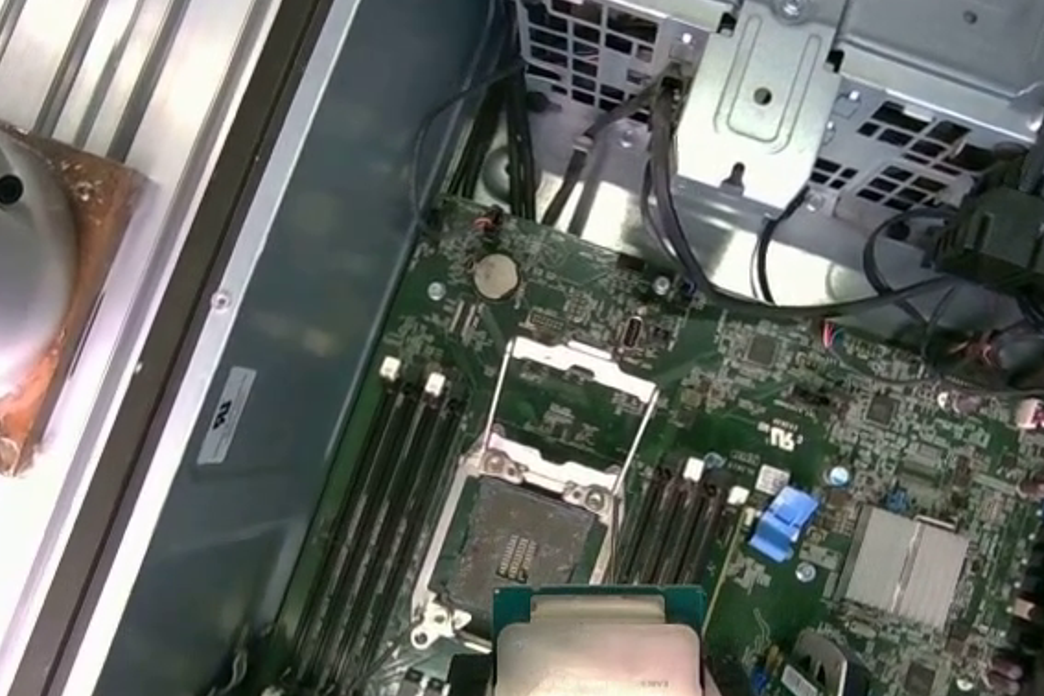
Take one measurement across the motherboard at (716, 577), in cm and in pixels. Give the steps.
True span ≈ 30.8 cm
Edges: (340, 448), (1017, 681)
Apparent span = sqrt((1017 - 340)^2 + (681 - 448)^2) = 716 px
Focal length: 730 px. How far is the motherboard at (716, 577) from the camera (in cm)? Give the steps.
Depth = focal length * true span / apparent span = 730 * 30.8 / 716 = 31.4 cm
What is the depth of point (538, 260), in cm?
33.0
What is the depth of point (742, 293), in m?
0.342
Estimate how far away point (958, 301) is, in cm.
32.6
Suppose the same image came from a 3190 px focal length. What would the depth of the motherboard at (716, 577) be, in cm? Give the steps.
Depth = focal length * true span / apparent span = 3190 * 30.8 / 716 = 137.2 cm
